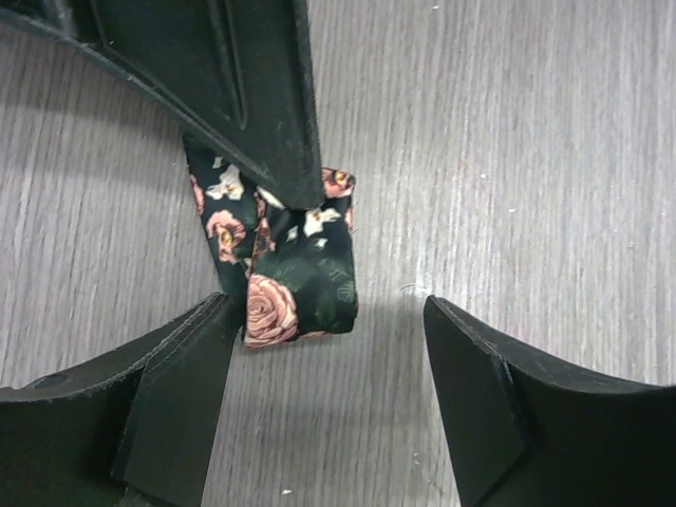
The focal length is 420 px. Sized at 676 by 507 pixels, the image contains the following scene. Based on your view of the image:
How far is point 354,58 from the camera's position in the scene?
0.555ft

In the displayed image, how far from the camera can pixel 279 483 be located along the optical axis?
150 mm

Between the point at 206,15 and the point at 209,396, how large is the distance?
0.346 feet

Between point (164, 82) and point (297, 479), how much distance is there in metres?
0.139

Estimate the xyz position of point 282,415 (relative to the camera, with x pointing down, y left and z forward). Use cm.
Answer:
(5.9, 2.1, 15.2)

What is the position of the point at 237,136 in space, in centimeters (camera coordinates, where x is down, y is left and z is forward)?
(-3.7, 3.1, 12.8)

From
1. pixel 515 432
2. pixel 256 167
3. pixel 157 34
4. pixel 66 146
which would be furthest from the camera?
pixel 66 146

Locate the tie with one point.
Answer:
(301,286)

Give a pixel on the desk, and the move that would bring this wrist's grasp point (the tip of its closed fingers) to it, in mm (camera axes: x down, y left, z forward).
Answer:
[528, 158], offset (-59, -82, 22)

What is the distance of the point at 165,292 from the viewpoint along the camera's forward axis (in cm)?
15.3

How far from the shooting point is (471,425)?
101 millimetres

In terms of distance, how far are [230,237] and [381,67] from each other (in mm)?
93

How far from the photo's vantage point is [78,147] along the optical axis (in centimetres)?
15.5

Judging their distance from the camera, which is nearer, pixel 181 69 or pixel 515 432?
pixel 515 432

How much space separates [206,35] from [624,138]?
173 millimetres

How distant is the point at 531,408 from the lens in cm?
7.1

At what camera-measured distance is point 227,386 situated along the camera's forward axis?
151 millimetres

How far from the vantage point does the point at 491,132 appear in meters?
0.171

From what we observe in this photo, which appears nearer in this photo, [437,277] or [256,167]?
[256,167]
